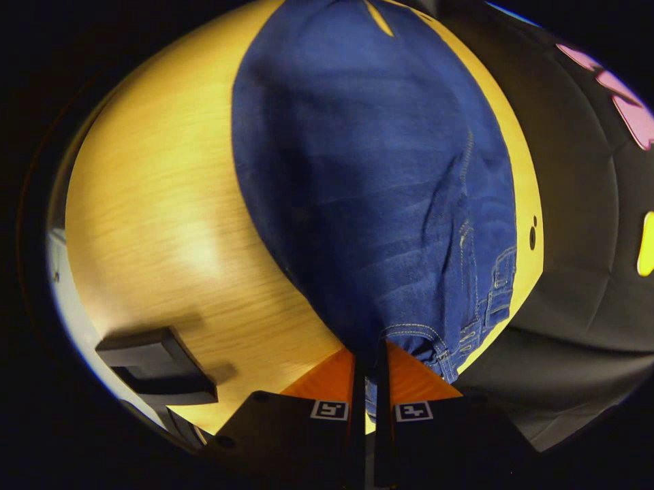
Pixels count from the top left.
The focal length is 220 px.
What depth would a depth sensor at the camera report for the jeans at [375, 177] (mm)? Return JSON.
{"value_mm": 115}

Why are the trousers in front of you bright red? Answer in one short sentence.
The trousers aren't red; they're dark blue.

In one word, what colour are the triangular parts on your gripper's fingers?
Orange

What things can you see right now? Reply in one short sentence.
I can see a pair of jeans on a wooden table, a black object beside it, some dark material, and my gripper's fingers.

